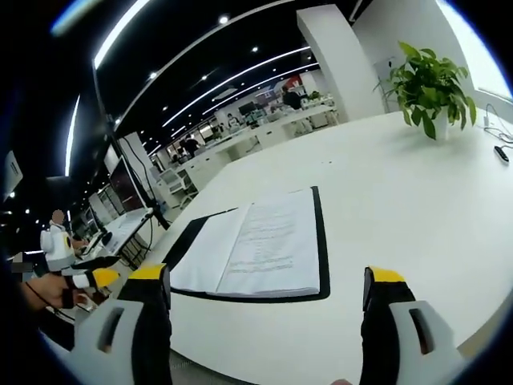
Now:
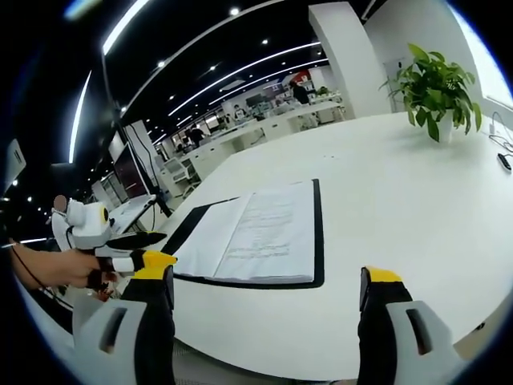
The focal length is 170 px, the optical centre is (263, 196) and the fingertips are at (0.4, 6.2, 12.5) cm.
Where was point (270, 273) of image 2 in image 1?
[274, 287]
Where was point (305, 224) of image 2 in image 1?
[308, 234]
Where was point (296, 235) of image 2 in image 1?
[299, 246]
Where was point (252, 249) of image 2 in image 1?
[255, 262]
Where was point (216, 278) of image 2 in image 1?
[218, 293]
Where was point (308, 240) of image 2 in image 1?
[311, 250]
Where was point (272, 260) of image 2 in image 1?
[276, 273]
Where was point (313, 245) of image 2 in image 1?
[316, 255]
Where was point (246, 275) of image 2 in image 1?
[249, 289]
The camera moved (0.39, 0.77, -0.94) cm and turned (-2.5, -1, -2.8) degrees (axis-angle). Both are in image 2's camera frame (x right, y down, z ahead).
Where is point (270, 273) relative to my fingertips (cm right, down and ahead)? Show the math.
Match in image 1: (274, 287)
Lens distortion: small
Without the rotation = (274, 287) rotated by (2.5, 1, 2.8) degrees = (273, 278)
Shift in y = 278 - 273 = 5 px, too small to triangulate
Depth by eye: about 25.1 cm
Right of the camera: about 1.2 cm
Down from the camera: about 12.4 cm
From the fingertips = (right, down, depth) - fingertips = (1.2, 12.4, 25.1) - (0.4, 6.2, 12.5) = (0.8, 6.2, 12.6) cm
Between the fingers? no
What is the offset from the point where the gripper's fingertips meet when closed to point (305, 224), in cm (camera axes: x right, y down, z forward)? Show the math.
Match in image 1: (308, 234)
Lens distortion: small
Without the rotation = (308, 234) rotated by (2.5, 1, 2.8) degrees = (309, 229)
Shift in y = 229 - 224 = 5 px, too small to triangulate
Depth by eye: about 32.2 cm
Right of the camera: about 8.3 cm
Down from the camera: about 5.5 cm
From the fingertips = (right, down, depth) - fingertips = (8.3, 5.5, 32.2) - (0.4, 6.2, 12.5) = (7.9, -0.7, 19.7) cm
Between the fingers? no
